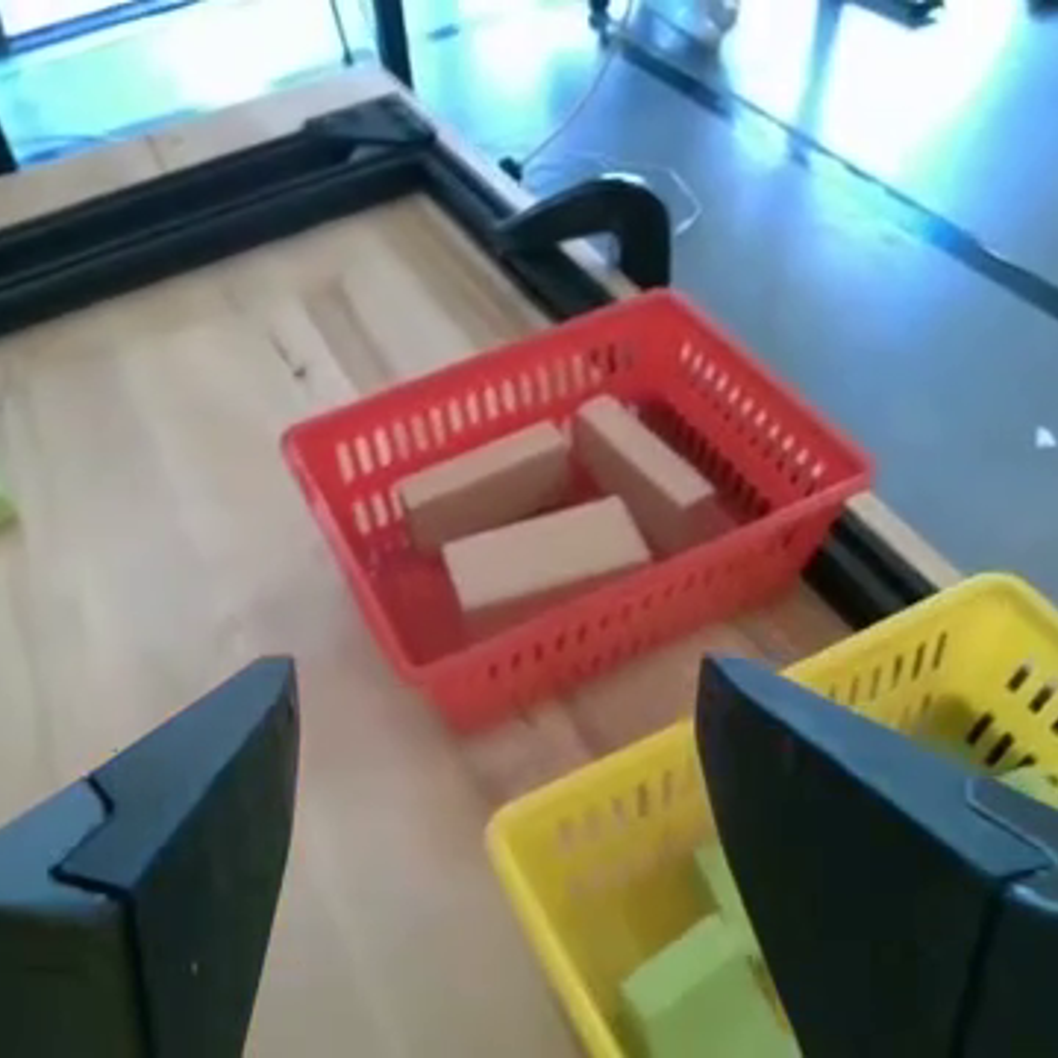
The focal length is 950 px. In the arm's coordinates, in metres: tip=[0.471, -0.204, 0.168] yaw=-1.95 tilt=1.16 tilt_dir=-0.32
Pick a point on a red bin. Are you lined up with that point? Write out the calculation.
Red bin: pixel (574, 530)
Going straight down, the gripper lands: below the picture
Offset right in the picture ≈ 0.023 m
Offset up in the picture ≈ 0.152 m
Picture right, in the arm's axes = (cos(yaw), sin(yaw)) = (cos(-1.95), sin(-1.95)) = (-0.370, -0.929)
Picture up, in the arm's axes = (-sin(yaw), cos(yaw)) = (0.929, -0.370)
Move = offset right × picture right + offset up × picture up = 0.023 × (-0.370, -0.929) + 0.152 × (0.929, -0.370) = (0.133, -0.078) m
New position = tip + move = (0.471, -0.204) + (0.133, -0.078) = (0.604, -0.282) m
Distance to move = √(0.133² + (-0.078)²) = 0.154 m
Lined up (within 0.02 m)? 0.154 ≥ 0.02, so no
